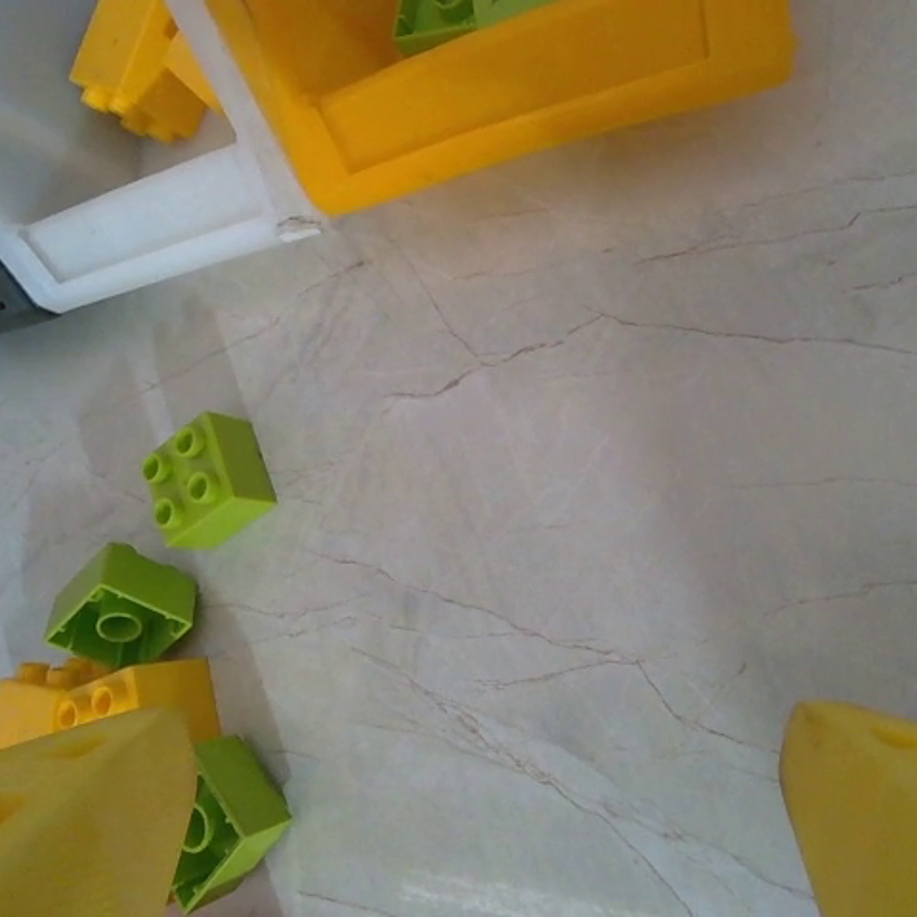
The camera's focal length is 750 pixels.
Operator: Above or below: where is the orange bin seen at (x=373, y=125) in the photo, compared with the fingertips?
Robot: Above
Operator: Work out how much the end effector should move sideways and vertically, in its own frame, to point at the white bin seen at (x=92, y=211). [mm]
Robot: 118mm to the left / 41mm up
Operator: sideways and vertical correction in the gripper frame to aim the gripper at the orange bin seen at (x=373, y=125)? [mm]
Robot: 26mm to the left / 66mm up
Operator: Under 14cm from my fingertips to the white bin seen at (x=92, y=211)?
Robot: No
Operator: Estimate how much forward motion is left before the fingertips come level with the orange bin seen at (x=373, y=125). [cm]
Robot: Approx. 13.2cm
